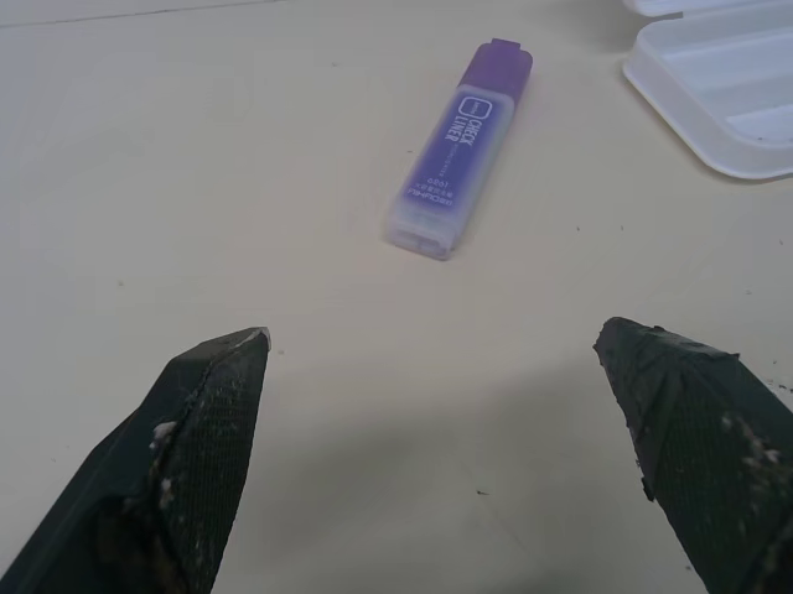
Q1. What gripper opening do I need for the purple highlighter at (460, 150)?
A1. 0.025 m

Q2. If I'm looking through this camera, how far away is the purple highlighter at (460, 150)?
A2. 0.176 m

